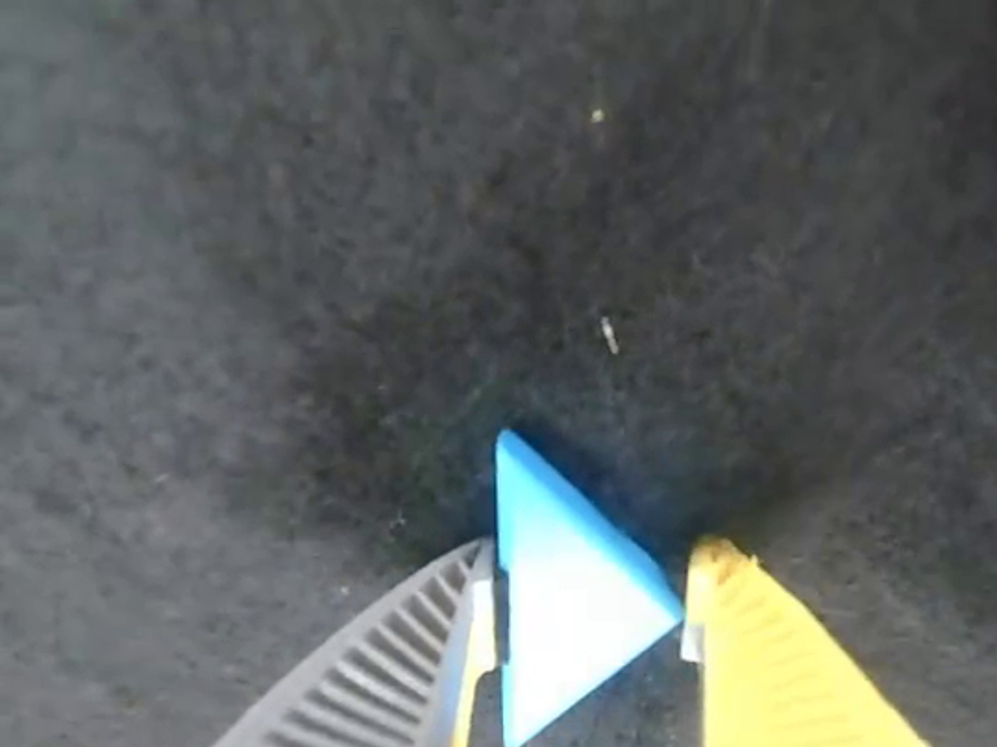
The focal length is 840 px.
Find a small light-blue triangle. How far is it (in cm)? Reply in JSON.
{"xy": [565, 600], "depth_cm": 12.8}
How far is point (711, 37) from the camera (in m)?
0.10
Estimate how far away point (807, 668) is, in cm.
9.7
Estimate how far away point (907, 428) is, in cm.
12.4
